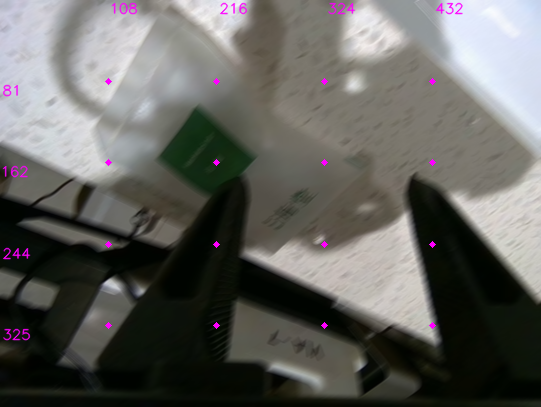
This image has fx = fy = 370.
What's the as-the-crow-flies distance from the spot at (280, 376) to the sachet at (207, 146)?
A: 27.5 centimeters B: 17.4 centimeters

A

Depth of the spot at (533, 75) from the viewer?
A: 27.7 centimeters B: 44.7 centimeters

A

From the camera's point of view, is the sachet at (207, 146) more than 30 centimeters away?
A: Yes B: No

B

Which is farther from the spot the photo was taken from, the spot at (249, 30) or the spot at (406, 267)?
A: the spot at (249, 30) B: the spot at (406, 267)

B

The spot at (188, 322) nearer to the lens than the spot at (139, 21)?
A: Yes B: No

A

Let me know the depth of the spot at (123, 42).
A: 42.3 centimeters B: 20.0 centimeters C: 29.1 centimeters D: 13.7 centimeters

D

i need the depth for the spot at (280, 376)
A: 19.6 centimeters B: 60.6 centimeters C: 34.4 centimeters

C

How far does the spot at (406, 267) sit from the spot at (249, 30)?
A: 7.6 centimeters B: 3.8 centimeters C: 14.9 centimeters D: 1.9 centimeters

C

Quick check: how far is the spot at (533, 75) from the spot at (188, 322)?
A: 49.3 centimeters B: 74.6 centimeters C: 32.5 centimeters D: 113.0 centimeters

C

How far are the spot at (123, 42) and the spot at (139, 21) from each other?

1.0 centimeters

